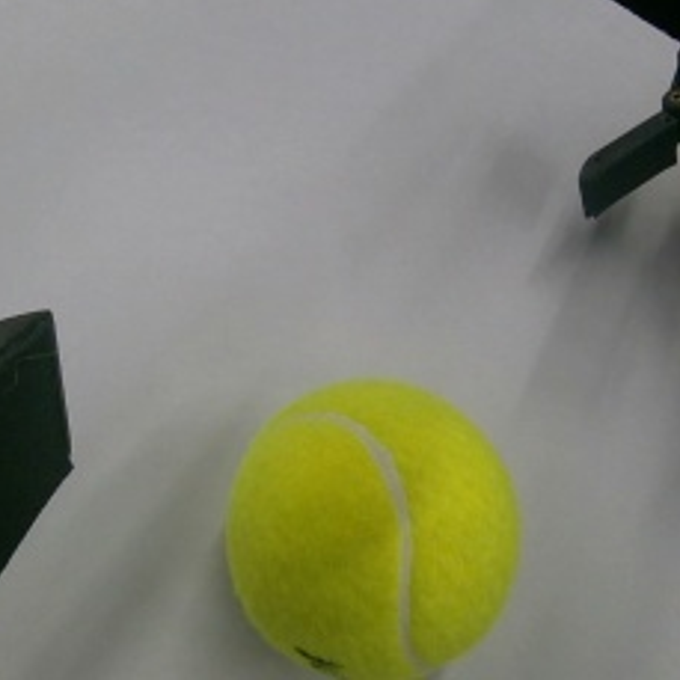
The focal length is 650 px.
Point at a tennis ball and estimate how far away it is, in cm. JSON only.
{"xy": [372, 515], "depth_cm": 12.1}
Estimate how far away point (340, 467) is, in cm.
12.6
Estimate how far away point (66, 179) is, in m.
0.212
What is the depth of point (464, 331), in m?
0.232
